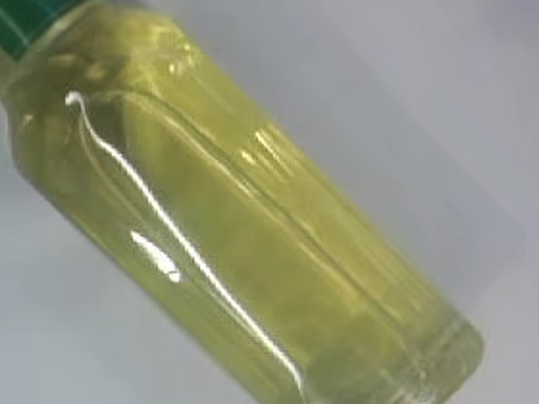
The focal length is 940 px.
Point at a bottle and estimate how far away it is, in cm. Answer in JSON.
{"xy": [145, 145], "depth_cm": 24.9}
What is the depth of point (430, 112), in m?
0.314
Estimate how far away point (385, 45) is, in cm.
31.0
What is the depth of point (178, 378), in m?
0.323
